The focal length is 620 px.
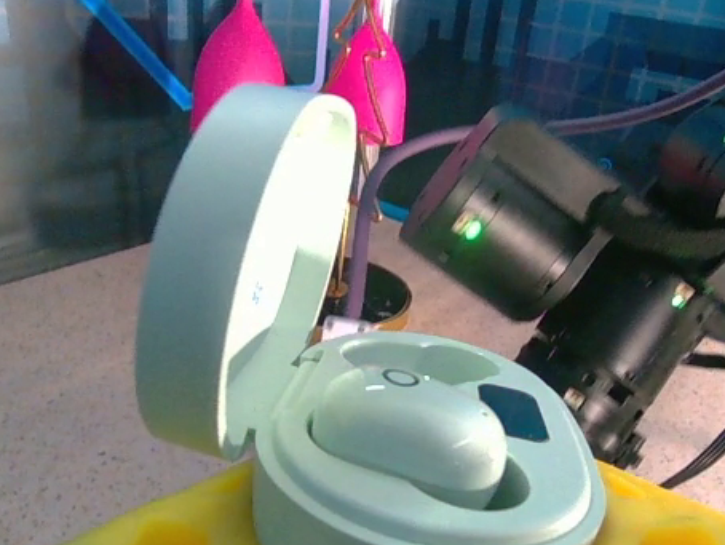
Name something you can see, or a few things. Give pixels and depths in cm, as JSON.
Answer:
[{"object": "open mint case", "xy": [419, 512], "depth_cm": 5.5}, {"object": "dark socket", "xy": [516, 409], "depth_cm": 7.8}]

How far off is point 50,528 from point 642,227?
0.339 m

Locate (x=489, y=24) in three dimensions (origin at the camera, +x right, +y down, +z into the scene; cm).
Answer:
(15.6, -30.4, 75.0)

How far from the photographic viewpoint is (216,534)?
0.217 feet

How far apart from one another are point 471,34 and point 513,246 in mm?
623

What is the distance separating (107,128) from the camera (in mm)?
619

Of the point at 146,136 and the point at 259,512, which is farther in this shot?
the point at 146,136

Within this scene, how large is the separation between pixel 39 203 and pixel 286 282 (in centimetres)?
57.1

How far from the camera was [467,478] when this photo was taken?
0.059 m

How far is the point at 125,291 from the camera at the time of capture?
594mm

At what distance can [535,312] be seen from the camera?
0.233 meters

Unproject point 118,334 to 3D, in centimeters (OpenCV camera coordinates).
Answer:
(-19.9, 5.1, 52.9)

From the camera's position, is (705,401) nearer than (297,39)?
Yes

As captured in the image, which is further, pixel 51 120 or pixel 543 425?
pixel 51 120

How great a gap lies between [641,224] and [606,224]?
0.040 ft

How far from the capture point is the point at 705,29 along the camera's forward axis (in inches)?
23.81

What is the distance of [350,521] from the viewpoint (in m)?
0.055

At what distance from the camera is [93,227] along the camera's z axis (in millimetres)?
641
